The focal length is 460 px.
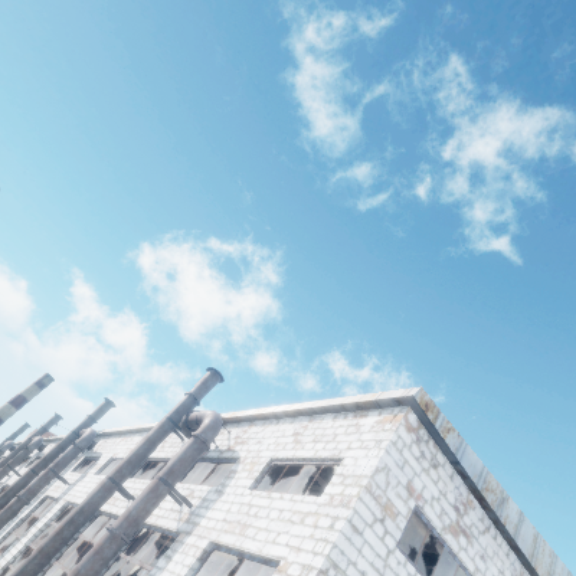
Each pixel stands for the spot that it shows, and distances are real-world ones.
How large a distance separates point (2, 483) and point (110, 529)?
31.8 m

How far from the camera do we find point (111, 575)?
13509mm

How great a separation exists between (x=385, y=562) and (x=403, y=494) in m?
1.42

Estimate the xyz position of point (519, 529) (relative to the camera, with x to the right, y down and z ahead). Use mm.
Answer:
(6122, 6492, 10829)

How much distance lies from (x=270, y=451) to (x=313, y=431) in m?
1.50

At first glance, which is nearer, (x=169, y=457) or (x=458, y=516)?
(x=458, y=516)

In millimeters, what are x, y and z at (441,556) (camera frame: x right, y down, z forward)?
(5345, 9528, 14413)

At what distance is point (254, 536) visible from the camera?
9443 mm

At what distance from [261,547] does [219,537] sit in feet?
5.75

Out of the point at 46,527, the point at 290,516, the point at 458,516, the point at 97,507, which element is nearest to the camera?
the point at 290,516

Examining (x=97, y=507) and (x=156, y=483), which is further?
(x=97, y=507)

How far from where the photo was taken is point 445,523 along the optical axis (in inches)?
379

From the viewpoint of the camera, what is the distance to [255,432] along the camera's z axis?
46.0ft

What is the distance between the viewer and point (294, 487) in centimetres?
1594

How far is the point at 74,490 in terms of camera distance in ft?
70.3

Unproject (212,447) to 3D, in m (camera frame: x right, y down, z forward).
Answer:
(-2.52, 5.58, 15.26)

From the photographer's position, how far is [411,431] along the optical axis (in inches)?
384

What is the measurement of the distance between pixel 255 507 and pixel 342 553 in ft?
10.4

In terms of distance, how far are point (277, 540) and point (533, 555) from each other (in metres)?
7.48

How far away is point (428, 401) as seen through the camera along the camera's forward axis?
9.95 metres

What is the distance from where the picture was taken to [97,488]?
15084mm

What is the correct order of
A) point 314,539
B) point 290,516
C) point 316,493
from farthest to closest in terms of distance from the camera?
point 316,493 > point 290,516 > point 314,539

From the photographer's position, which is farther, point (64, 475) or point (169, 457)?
point (64, 475)
